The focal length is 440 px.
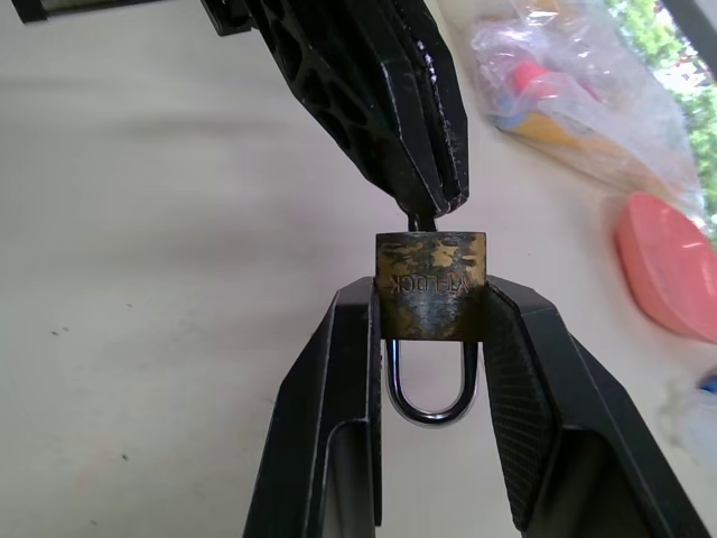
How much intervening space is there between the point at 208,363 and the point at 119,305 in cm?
4.2

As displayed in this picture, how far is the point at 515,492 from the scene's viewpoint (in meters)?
0.070

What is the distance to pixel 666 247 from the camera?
43.5 cm

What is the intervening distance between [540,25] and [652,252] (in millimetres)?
259

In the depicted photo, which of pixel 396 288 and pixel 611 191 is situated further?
pixel 611 191

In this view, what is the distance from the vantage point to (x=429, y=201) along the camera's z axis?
0.333 feet

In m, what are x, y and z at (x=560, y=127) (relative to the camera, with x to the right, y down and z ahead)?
(0.185, -0.125, 0.390)

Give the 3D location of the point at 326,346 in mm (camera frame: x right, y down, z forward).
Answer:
(-4, 13, 71)

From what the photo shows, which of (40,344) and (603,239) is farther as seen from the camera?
(603,239)

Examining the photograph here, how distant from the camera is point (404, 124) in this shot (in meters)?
0.093

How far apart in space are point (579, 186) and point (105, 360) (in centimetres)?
45.4

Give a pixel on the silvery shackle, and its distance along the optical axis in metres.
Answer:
(434, 416), 0.104 metres

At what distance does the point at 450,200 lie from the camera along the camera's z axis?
0.105m

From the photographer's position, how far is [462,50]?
0.399 meters

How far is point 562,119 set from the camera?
38.6cm

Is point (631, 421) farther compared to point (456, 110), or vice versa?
point (456, 110)

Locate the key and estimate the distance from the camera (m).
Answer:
(422,222), 0.109 m

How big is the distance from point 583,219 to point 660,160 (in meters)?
0.113

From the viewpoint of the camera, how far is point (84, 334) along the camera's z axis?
162mm

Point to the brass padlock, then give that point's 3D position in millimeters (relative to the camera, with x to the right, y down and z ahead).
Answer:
[433,287], at (17, 4, 96)
